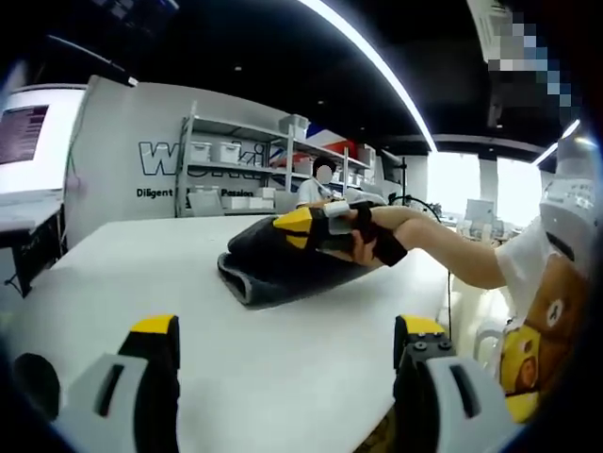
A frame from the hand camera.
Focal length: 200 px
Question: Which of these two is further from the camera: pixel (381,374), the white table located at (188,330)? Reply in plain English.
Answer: The white table located at (188,330) is the farther one.

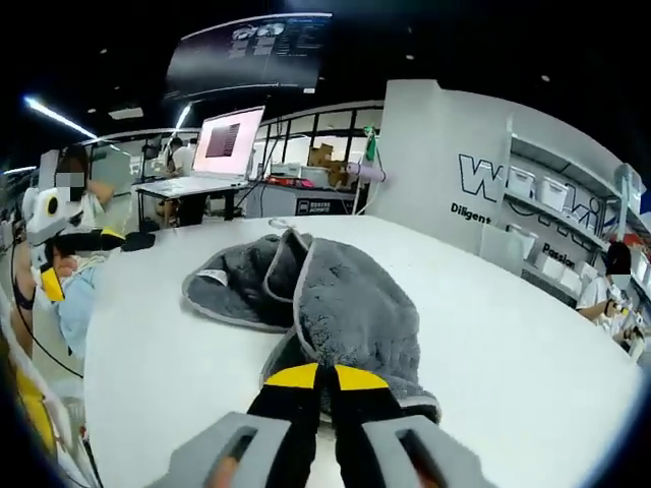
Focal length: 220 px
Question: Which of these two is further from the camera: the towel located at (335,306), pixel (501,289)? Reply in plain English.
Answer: Pixel (501,289) is the farther one.

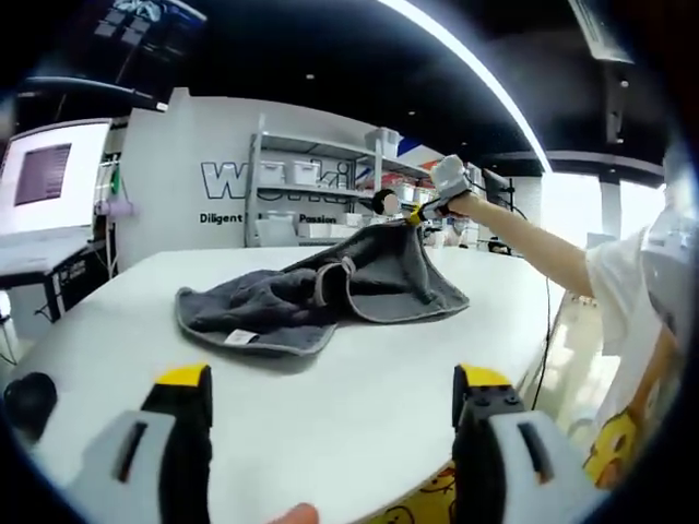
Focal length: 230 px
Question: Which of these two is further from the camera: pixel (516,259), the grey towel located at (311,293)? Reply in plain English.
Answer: Pixel (516,259) is the farther one.

